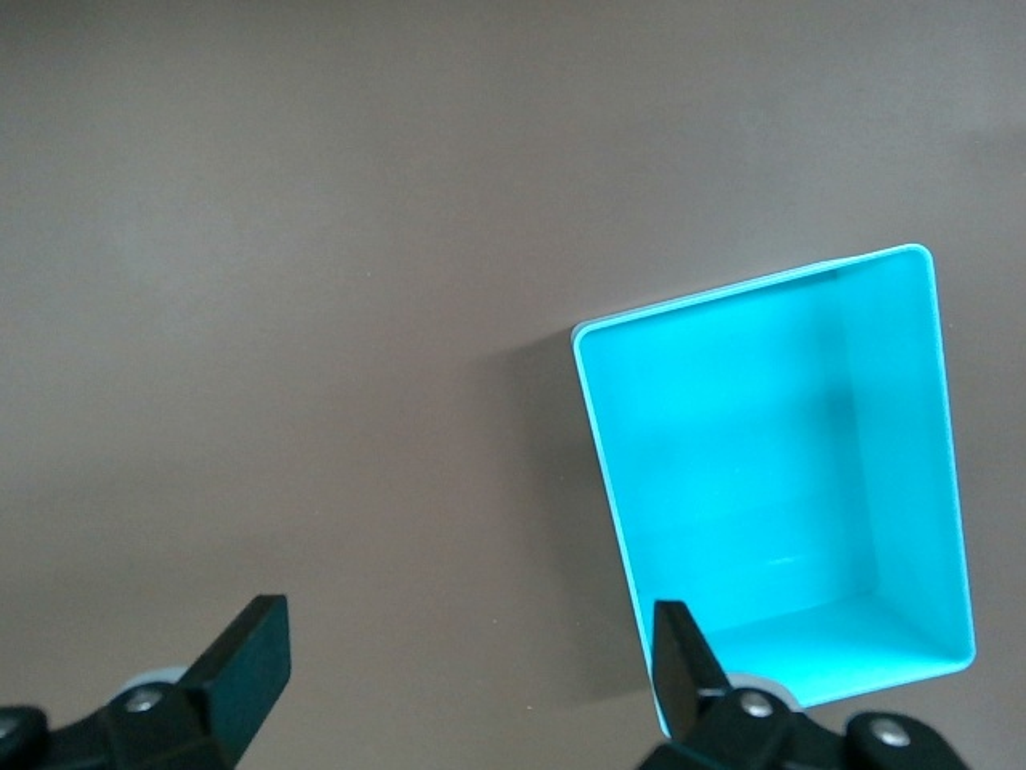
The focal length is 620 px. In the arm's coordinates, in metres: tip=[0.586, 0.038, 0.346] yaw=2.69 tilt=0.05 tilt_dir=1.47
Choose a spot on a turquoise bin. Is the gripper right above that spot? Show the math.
Turquoise bin: at (771, 424)
Spot straight below the gripper: (492, 392)
Error right in the picture ≈ 0.236 m
Error up in the picture ≈ -0.031 m
Picture right, in the arm's axes = (cos(yaw), sin(yaw)) = (cos(2.69), sin(2.69)) = (-0.900, 0.436)
Picture up, in the arm's axes = (-sin(yaw), cos(yaw)) = (-0.436, -0.900)
Move = error right × picture right + error up × picture up = 0.236 × (-0.900, 0.436) + (-0.031) × (-0.436, -0.900) = (-0.199, 0.131) m
New position = tip + move = (0.586, 0.038) + (-0.199, 0.131) = (0.387, 0.169) m
Distance to move = √((-0.199)² + 0.131²) = 0.238 m
Lined up (within 0.02 m)? 0.238 ≥ 0.02, so no
